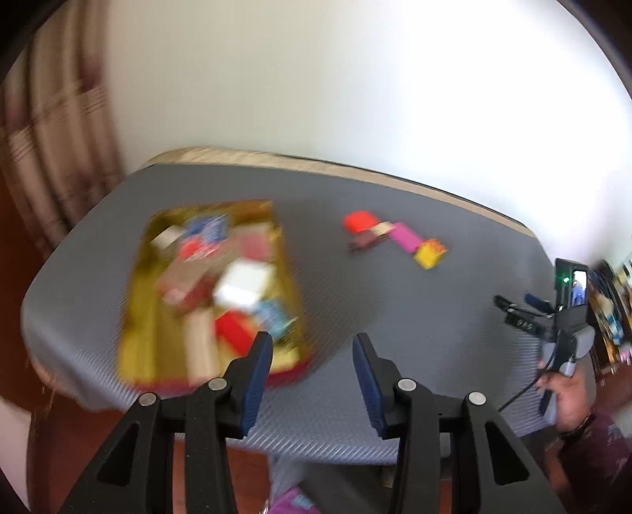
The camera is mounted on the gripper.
<question>farther from camera: the box located at (150,316) or point (163,193)?</question>
<answer>Point (163,193).</answer>
